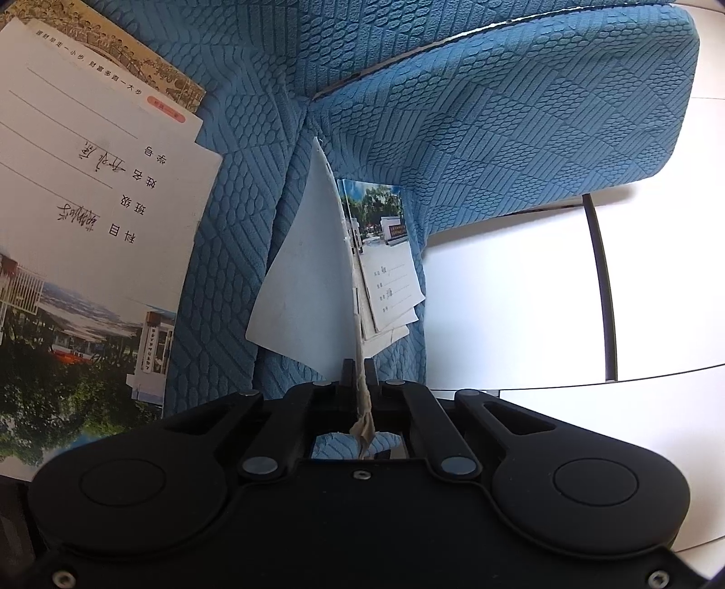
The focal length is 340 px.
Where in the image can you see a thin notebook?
[313, 254]

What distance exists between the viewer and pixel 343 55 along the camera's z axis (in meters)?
0.29

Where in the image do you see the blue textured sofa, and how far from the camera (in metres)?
(499, 136), 0.387 metres

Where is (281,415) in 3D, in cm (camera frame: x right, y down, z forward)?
(-2.2, 3.1, 8.3)

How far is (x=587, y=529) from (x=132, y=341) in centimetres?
18.8

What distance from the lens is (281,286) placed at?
0.18 meters

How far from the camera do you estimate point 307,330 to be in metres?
0.17

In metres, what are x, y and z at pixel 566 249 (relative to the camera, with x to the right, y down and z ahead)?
(0.391, -0.089, 0.588)

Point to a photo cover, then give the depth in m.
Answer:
[385,254], 0.481 m

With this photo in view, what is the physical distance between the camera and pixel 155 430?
0.213ft

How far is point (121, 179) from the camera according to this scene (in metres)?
0.14

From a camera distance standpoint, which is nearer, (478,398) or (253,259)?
(478,398)

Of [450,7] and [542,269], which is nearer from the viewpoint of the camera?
[450,7]

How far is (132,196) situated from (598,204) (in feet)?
2.42

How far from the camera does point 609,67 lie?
9.73 inches

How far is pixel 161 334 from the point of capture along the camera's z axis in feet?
0.52

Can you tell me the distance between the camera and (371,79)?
31.6 centimetres

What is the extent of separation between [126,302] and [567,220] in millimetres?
710

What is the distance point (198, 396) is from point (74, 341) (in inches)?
4.36

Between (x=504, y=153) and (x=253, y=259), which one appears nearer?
(x=253, y=259)
